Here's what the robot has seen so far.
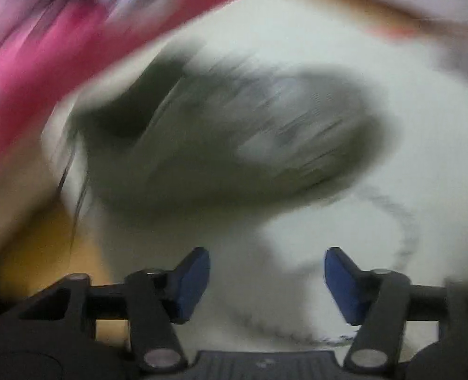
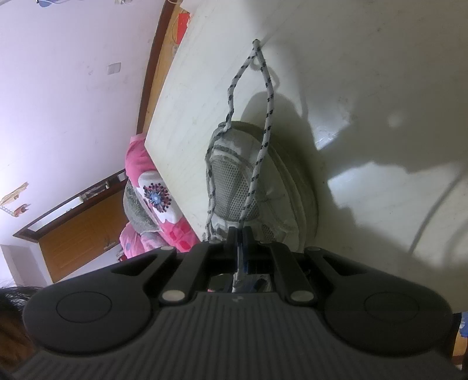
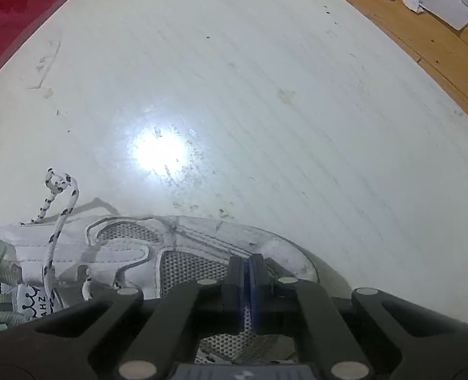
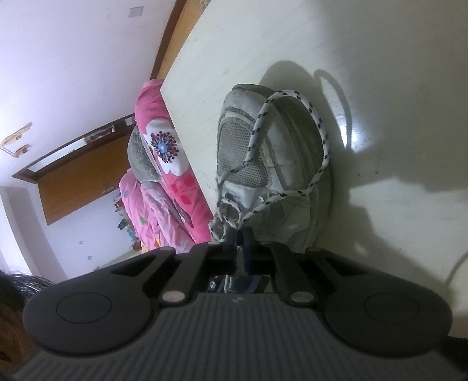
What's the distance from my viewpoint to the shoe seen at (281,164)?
13.8 centimetres
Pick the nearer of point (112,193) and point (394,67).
point (394,67)
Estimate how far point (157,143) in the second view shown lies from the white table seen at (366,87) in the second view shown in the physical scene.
35.8 centimetres
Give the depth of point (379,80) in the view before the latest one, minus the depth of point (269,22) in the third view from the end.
8.3 centimetres
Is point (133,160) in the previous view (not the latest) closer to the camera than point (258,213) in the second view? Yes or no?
no
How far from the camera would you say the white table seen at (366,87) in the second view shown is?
11.2 centimetres
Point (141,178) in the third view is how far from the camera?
24.5 centimetres
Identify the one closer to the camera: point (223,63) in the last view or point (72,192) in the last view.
point (223,63) in the last view
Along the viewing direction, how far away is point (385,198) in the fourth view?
15.2 centimetres
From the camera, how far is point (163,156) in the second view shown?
39.6 centimetres
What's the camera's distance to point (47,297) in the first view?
7.8 centimetres
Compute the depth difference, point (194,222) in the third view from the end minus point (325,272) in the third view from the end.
36.1 centimetres
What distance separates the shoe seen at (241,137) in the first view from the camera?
23.9 centimetres
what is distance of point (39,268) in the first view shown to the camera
97.0 centimetres
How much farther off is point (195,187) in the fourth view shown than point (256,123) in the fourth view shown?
73.0 centimetres
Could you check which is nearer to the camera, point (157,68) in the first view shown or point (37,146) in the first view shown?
point (157,68) in the first view shown
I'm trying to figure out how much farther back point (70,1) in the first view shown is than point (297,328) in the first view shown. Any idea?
55.2 centimetres
